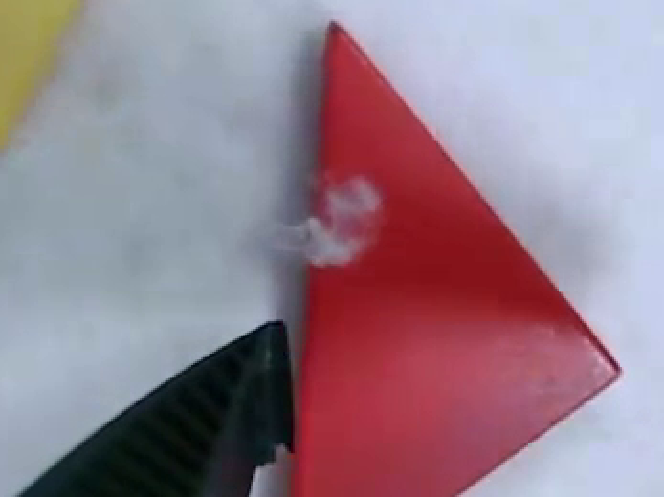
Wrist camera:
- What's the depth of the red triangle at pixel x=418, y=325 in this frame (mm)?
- 126 millimetres.
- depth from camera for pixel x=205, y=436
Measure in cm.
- 10.4 centimetres.
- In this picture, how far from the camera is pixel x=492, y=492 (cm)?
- 14.8 centimetres.
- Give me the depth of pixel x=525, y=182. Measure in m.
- 0.132 metres.
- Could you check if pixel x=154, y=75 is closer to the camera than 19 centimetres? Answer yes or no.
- Yes.
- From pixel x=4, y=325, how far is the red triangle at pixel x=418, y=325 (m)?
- 0.064 metres.
